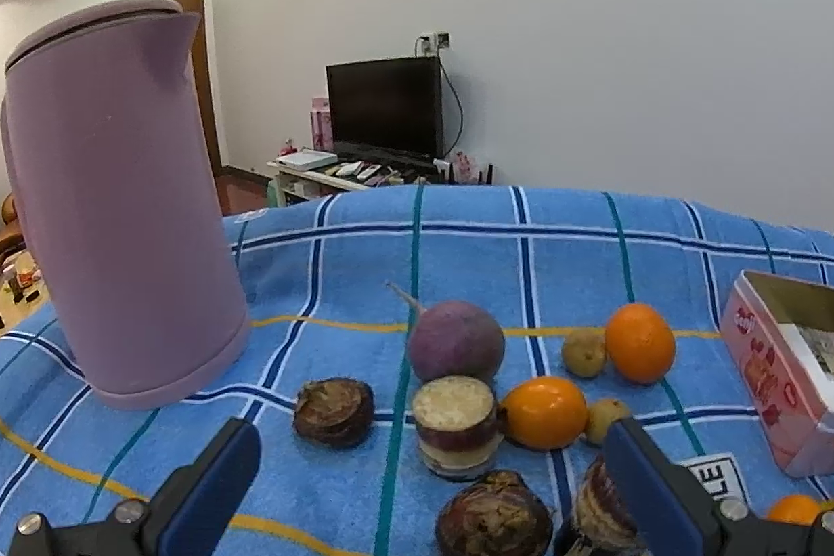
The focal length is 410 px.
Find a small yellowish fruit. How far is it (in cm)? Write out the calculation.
Position in the image: (585, 353)
Edge pixels: (580, 329), (587, 379)
Apparent size = sqrt((587 - 580)**2 + (379 - 329)**2) = 50 px
Actual size ~ 2.9 cm
Distance from the camera = focal length * actual size / apparent size = 410 * 2.9 / 50 = 23.8 cm
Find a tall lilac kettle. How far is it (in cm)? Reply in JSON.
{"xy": [118, 241], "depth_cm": 17.0}
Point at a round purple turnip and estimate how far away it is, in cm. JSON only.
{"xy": [456, 341], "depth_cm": 19.7}
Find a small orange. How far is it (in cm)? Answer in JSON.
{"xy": [545, 410], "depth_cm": 18.1}
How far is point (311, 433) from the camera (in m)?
0.183
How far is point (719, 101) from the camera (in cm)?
92.7
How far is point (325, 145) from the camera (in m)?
2.237
